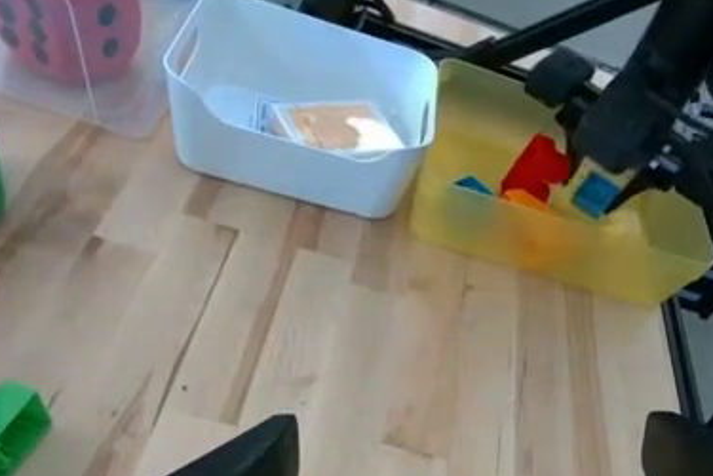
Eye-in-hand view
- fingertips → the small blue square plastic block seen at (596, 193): 433 millimetres
